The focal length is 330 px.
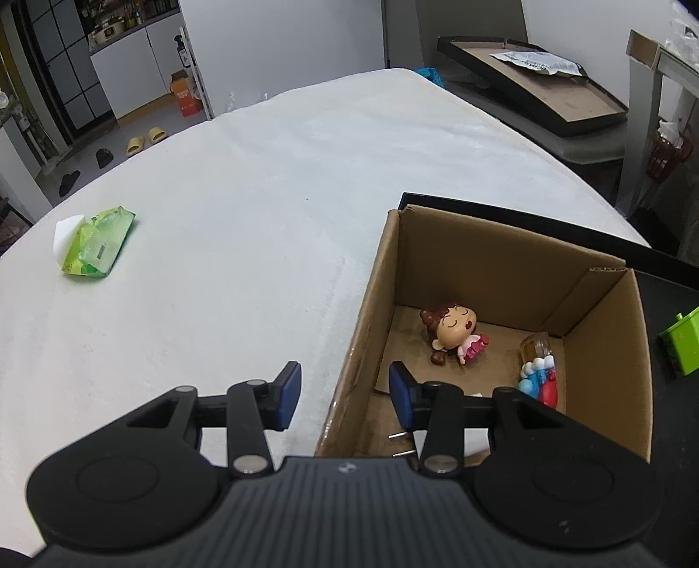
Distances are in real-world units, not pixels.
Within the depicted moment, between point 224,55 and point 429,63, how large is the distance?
37.58 inches

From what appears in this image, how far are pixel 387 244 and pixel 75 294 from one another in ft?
1.247

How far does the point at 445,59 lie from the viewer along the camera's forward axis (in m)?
0.572

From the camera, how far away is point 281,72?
1182 mm

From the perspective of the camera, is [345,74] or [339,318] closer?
[339,318]

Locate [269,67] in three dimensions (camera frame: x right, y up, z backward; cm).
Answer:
(-33.4, 97.5, -114.6)

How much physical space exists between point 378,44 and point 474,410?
1683 millimetres

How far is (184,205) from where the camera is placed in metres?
0.353

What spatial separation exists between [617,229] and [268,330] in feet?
1.220

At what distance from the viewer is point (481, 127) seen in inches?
15.22

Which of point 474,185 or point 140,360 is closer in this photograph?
point 140,360

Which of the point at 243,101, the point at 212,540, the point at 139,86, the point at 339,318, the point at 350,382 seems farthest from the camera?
the point at 139,86

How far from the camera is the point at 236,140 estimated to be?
0.433 metres

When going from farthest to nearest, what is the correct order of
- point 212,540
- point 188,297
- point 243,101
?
point 243,101 → point 188,297 → point 212,540

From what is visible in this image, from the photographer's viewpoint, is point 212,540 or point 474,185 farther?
point 474,185

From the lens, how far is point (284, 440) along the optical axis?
19.4cm

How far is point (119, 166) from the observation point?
1.519 feet

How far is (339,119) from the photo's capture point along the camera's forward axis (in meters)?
0.429

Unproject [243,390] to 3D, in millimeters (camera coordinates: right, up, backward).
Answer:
(-31, -31, -93)

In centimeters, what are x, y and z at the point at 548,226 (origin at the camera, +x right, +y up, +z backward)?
(17.7, 5.7, -23.9)

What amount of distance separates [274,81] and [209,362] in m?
1.401

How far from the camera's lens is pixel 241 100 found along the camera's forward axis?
1203 millimetres

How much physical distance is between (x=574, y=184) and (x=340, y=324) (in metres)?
0.323
